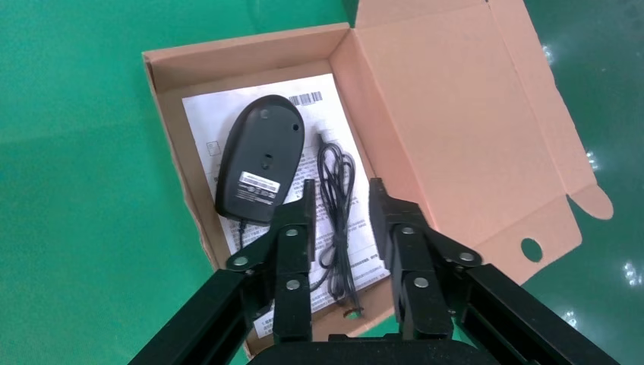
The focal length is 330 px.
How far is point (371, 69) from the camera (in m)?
0.283
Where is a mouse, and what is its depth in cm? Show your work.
Position in the image: (264, 142)
Edge pixels: (239, 220), (281, 95)
Span in pixels = √((281 - 239)² + (220 - 95)²) = 132 px
Physical span ≈ 10.2 cm
Distance = focal length · physical span / span in pixels = 330 · 10.2 / 132 = 25.5 cm
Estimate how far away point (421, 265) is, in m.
0.092
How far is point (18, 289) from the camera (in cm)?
22.0
